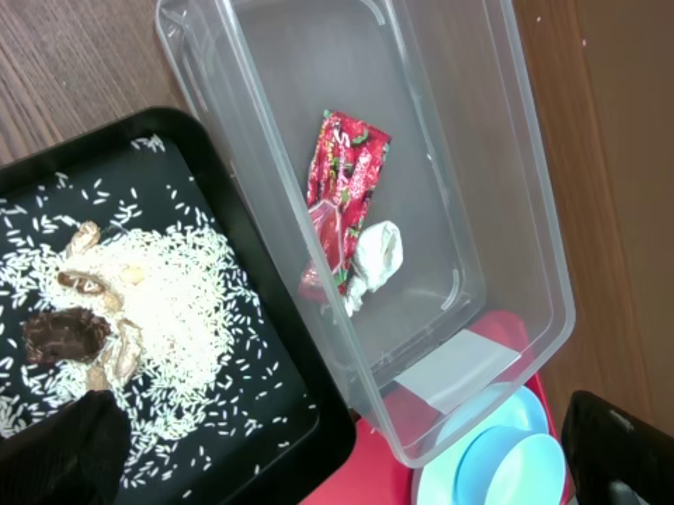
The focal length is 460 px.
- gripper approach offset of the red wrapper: 26.5 cm.
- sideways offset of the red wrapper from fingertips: 0.5 cm to the right.
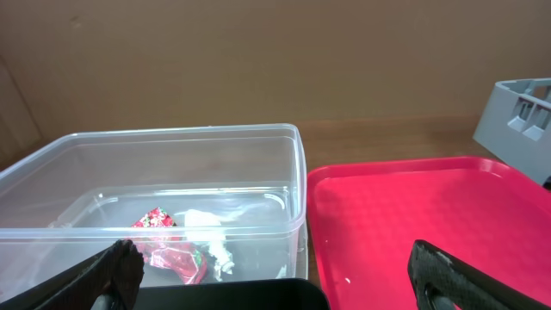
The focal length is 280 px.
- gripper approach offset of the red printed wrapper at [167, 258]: 10.8 cm.
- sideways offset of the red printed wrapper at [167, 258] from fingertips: 9.5 cm to the left.
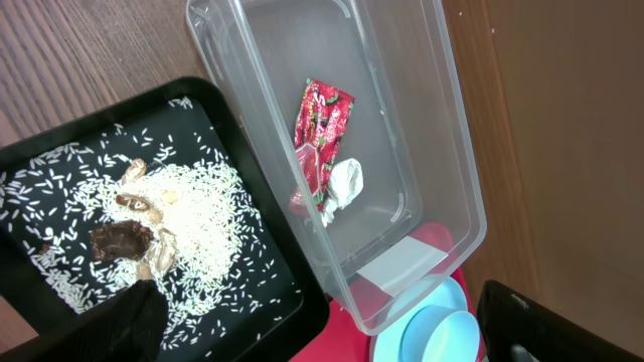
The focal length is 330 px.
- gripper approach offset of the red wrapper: 26.5 cm.
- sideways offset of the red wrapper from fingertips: 0.5 cm to the right.
